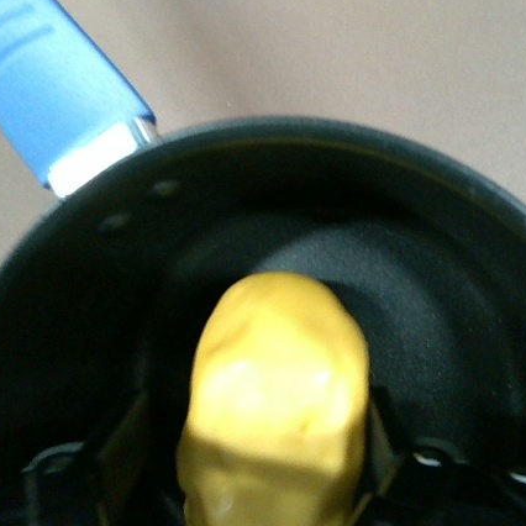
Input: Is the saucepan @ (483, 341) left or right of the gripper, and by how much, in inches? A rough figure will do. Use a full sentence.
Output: The left-right offset of the saucepan @ (483, 341) with respect to the end effector is 3 inches to the right.
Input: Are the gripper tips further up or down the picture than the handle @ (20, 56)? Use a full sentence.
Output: In the picture, the gripper tips appear further down.
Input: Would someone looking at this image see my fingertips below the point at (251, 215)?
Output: Yes.
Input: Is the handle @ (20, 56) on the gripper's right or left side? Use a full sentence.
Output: For alignment with the handle @ (20, 56), the direction of travel is left.
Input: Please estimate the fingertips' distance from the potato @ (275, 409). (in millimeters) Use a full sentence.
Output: The straight-line distance between the gripper tips and the potato @ (275, 409) is 35 millimeters.
